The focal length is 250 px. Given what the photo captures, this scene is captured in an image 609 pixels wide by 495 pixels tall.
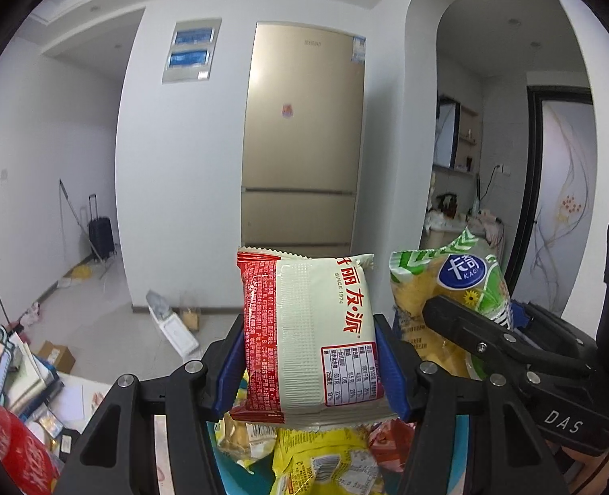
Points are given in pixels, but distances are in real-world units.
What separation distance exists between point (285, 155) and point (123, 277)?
2.174 metres

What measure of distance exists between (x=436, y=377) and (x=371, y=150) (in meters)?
1.591

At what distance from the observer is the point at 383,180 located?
1.342m

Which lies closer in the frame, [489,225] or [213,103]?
[213,103]

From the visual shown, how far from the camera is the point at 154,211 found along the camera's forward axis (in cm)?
140.8

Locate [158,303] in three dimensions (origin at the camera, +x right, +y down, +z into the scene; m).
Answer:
(-0.957, 0.358, 1.384)

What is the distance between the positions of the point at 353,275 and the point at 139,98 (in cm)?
179.2

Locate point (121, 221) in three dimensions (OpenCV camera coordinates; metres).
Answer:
(-1.266, -0.191, 1.363)

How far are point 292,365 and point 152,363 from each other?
1.545 metres

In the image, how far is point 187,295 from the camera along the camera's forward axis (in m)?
1.645

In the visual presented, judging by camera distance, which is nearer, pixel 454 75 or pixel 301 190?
pixel 301 190

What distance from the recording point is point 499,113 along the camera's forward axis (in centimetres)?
143.9

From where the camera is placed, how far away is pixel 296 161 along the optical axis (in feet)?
3.327

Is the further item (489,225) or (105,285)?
(105,285)

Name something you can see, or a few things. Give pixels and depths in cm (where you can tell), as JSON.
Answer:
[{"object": "gold fridge", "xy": [303, 144], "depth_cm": 99.4}, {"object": "red drink bottle", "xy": [18, 453]}, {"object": "arched doorway", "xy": [472, 144], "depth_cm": 168.0}, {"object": "green packet", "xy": [422, 295]}, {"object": "blue bowl", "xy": [247, 491]}]

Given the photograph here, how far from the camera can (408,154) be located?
3.863ft

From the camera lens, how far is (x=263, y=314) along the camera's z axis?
10.4cm

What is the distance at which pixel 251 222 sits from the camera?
1.065 m
